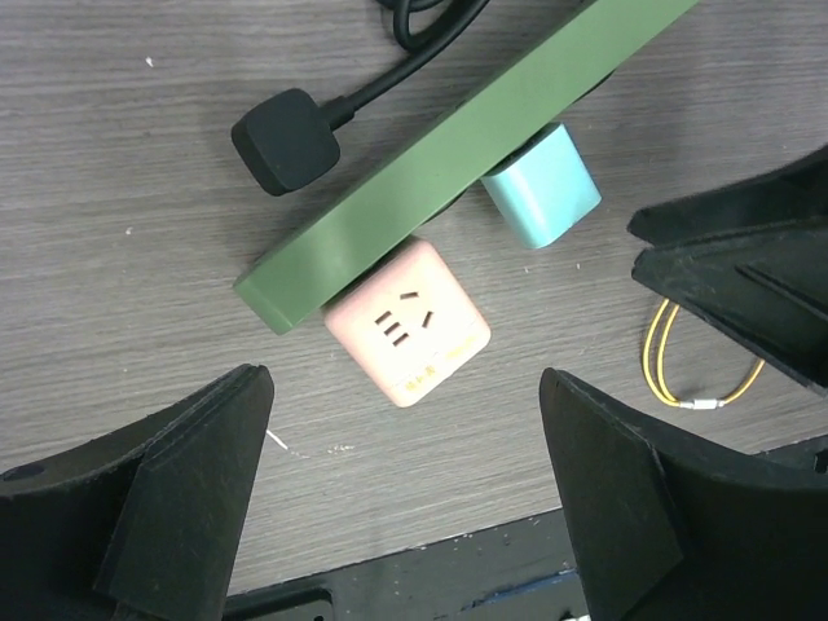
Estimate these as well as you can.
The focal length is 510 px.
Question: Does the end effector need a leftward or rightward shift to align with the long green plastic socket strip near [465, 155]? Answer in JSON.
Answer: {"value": "right"}

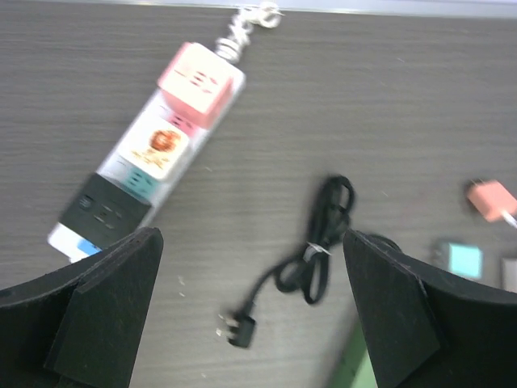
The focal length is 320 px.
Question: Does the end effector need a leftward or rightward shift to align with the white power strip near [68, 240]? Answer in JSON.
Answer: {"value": "left"}

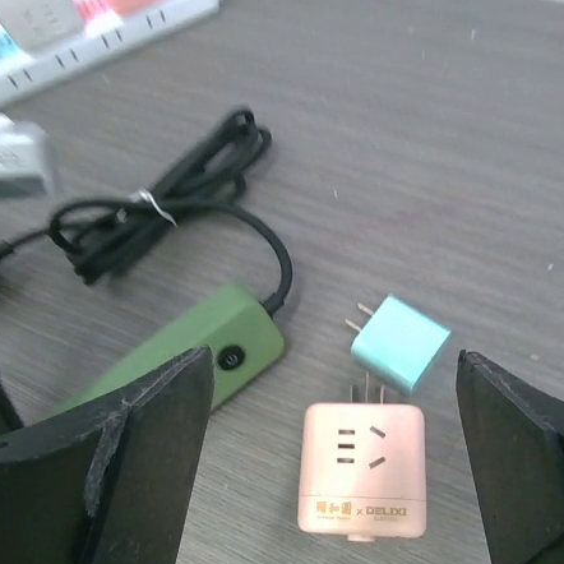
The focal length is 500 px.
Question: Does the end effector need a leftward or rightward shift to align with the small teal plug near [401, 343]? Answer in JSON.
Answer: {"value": "right"}

